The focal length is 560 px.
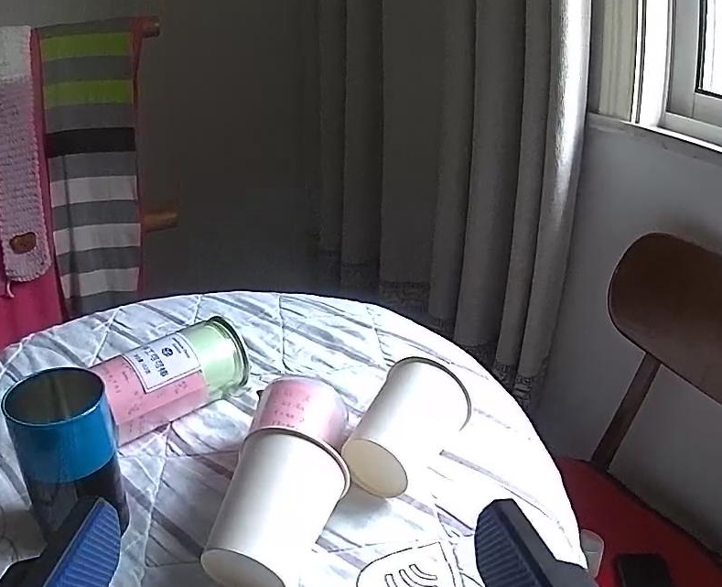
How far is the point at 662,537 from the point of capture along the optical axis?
661 mm

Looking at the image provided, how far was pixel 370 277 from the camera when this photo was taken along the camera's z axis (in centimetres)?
141.0

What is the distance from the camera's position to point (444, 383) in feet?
1.287

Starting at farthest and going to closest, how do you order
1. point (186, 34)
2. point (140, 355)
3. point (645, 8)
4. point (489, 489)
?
point (186, 34), point (645, 8), point (140, 355), point (489, 489)

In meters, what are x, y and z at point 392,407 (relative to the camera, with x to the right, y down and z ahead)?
(0.022, 0.077, 0.375)

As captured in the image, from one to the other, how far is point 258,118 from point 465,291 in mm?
852

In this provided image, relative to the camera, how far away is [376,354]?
0.546m

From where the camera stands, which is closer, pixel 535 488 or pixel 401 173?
pixel 535 488

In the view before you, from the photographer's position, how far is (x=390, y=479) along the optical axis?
35.4 cm

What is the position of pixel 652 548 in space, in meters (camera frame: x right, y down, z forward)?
(0.412, 0.331, 0.641)

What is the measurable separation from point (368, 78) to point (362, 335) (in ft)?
2.719

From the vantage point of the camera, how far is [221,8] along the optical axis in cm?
139.9

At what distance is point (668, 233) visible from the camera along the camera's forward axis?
2.551 ft

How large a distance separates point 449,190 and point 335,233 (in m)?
0.479

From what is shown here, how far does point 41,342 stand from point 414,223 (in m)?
0.849

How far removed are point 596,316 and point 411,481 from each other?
2.259ft

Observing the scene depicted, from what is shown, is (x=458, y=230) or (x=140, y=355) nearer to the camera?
(x=140, y=355)

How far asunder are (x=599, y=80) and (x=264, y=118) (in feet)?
3.289

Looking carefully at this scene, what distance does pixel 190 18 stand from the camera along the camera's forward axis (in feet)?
4.474

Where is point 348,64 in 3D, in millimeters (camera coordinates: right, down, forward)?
(-18, -526, 1221)

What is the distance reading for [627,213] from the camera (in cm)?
83.9

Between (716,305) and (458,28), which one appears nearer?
(716,305)

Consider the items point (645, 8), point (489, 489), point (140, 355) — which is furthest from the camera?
point (645, 8)
